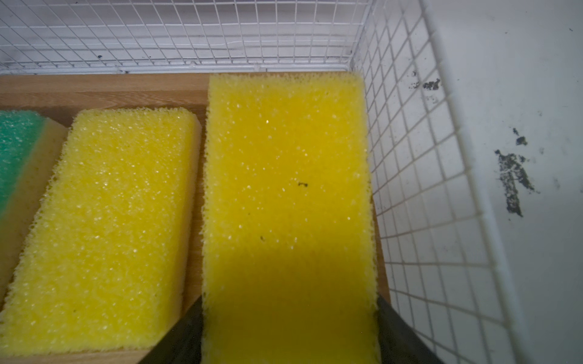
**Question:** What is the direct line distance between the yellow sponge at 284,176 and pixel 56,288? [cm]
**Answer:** Roughly 11.4 centimetres.

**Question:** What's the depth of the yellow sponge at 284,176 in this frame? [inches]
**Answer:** Roughly 3.2 inches.

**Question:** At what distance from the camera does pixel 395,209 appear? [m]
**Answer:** Roughly 0.106 metres.

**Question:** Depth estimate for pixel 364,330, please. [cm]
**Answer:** Roughly 7.5 centimetres.

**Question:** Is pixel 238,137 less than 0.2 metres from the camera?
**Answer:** Yes.

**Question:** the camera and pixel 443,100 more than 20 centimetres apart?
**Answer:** No.

